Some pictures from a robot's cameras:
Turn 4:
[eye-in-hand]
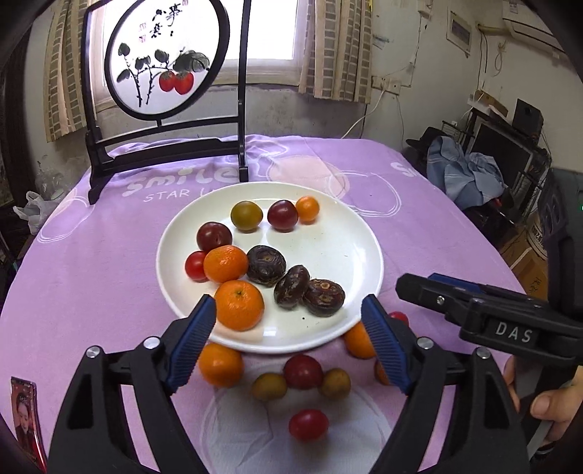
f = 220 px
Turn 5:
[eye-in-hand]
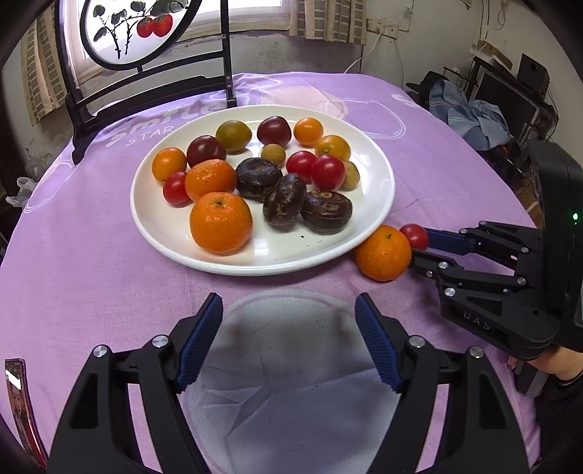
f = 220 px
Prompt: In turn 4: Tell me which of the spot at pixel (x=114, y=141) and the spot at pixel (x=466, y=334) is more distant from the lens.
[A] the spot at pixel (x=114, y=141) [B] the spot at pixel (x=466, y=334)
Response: A

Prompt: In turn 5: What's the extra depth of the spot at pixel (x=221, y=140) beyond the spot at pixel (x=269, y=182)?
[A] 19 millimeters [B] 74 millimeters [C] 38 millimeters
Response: C

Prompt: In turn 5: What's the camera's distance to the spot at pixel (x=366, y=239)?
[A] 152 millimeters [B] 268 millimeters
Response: A

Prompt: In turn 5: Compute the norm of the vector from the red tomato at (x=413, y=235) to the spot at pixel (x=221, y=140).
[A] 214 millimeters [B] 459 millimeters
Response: A

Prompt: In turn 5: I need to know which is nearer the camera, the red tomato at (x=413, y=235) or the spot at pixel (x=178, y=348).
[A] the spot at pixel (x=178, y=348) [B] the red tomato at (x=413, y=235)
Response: A

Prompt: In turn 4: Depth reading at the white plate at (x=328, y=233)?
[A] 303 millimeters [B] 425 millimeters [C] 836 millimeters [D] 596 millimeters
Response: A

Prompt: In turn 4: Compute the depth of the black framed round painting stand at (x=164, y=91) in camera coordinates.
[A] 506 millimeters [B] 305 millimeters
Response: B

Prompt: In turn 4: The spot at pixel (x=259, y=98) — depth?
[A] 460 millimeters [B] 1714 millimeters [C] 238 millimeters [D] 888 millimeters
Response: D

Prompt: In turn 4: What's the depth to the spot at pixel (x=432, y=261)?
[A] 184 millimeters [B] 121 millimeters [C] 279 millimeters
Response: C

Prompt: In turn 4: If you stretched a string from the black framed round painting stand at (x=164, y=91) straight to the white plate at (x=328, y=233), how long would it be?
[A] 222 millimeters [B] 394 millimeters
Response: B

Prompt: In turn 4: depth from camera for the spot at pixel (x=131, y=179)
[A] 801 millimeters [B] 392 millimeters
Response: B

